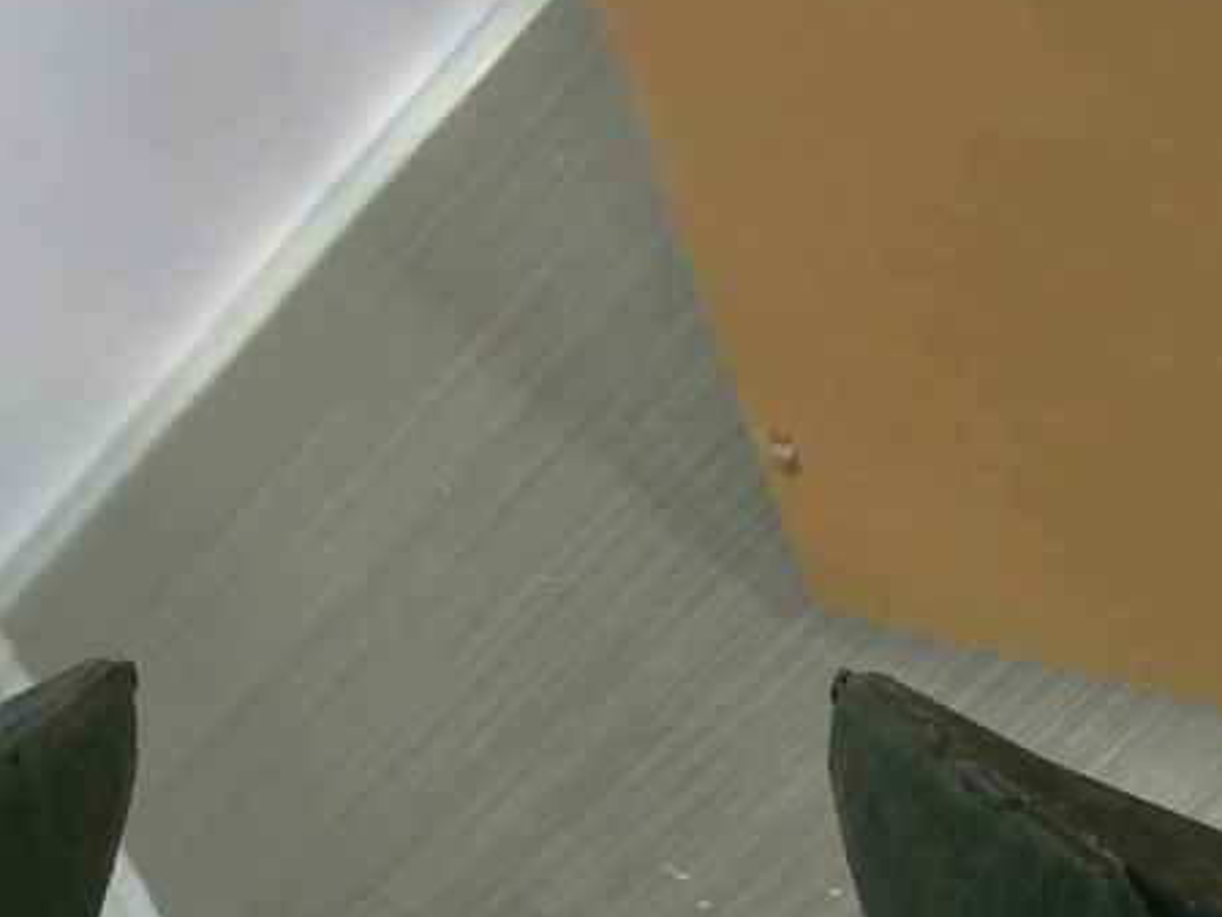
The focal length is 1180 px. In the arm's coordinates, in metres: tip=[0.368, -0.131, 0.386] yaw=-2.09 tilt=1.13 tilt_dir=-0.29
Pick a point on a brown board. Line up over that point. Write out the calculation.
Brown board: at (1158, 161)
Where the gripper would land: (882, 751)
Gap right in the picture ≈ 0.095 m
Gap up in the picture ≈ 0.113 m
Picture right, in the arm's axes = (cos(yaw), sin(yaw)) = (cos(-2.09), sin(-2.09)) = (-0.496, -0.868)
Picture up, in the arm's axes = (-sin(yaw), cos(yaw)) = (0.868, -0.496)
Move = gap right × picture right + gap up × picture up = 0.095 × (-0.496, -0.868) + 0.113 × (0.868, -0.496) = (0.051, -0.139) m
Goal = tip + move = (0.368, -0.131) + (0.051, -0.139) = (0.419, -0.270) m
Distance to move = √(0.051² + (-0.139)²) = 0.148 m
Lined up to begin with (within 0.02 m)? 0.148 ≥ 0.02, so no
